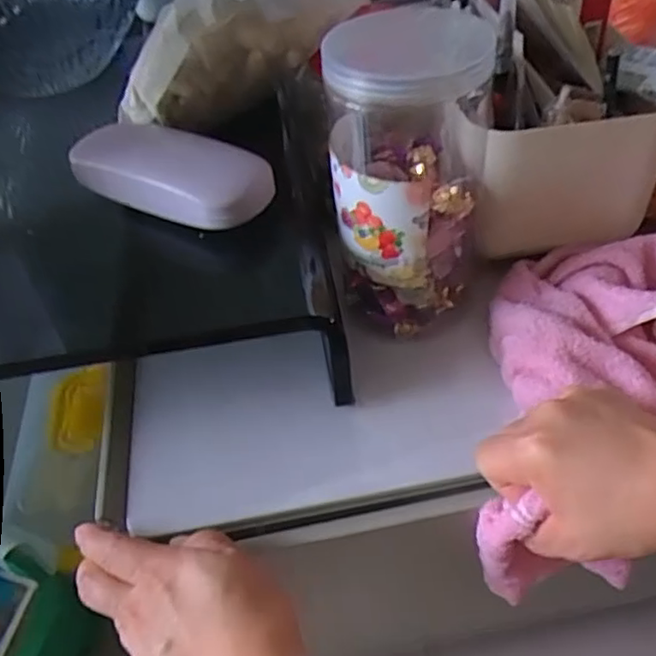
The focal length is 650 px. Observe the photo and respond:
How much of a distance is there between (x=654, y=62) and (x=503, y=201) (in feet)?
0.435

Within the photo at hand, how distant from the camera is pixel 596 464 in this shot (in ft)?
1.035

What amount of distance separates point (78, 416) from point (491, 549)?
400 millimetres

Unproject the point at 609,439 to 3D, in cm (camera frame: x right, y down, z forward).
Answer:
(14.0, 5.5, 32.2)

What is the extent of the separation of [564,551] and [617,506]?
44 millimetres

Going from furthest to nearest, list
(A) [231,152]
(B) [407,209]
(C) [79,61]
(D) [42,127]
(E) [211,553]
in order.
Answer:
(D) [42,127] > (C) [79,61] > (A) [231,152] > (B) [407,209] > (E) [211,553]

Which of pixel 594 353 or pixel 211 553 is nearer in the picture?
pixel 211 553

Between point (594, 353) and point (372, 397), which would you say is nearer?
point (594, 353)

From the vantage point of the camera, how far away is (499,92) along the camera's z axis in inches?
15.68

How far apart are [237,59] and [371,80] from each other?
0.148 m

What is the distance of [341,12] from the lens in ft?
1.477

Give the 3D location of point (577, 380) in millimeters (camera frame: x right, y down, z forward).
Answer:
(150, 32, 390)

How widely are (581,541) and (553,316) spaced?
15.0 centimetres

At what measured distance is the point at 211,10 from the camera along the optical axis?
16.08 inches

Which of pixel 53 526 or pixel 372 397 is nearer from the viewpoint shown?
pixel 372 397

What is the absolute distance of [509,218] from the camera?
46.2 cm

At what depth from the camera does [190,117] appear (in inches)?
19.12

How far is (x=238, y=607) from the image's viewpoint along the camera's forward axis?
30.1 cm

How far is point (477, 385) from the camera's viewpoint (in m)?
0.435

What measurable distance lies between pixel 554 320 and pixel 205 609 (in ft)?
0.872

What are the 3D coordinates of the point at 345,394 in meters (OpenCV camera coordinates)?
(0.011, 0.043, 0.423)

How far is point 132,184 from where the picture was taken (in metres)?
0.428

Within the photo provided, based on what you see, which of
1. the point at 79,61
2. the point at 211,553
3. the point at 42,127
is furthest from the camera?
the point at 42,127
